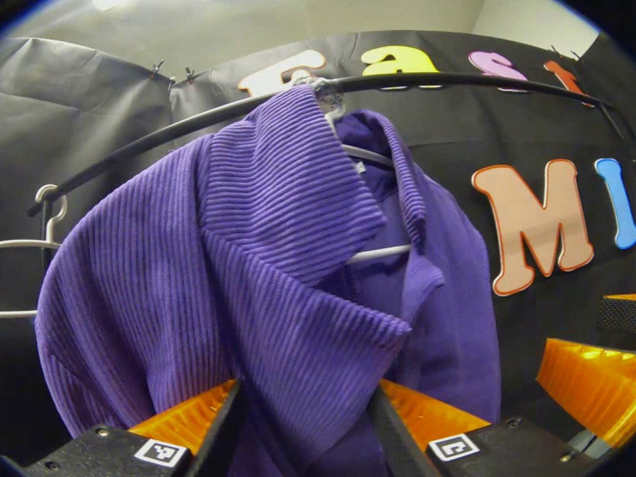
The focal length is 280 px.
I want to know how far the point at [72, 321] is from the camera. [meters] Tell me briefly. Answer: Roughly 0.081 metres from the viewpoint.
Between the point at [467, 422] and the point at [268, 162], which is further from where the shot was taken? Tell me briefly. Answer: The point at [268, 162], I'd say.
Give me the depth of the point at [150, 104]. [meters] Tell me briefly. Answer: Maybe 0.620 metres.
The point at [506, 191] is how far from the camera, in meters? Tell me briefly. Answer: 0.480 metres, roughly.
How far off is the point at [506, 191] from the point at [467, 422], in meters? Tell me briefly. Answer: Just about 0.574 metres.
